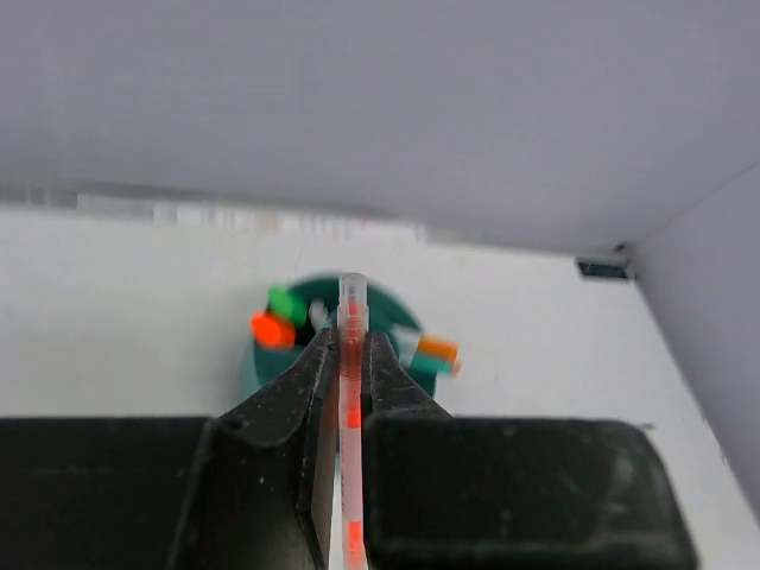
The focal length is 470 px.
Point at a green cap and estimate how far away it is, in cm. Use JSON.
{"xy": [286, 303], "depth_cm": 33.5}
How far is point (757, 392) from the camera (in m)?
0.614
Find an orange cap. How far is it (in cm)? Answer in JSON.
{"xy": [273, 333], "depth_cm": 32.3}
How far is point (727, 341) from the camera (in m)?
0.648
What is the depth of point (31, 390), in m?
0.347
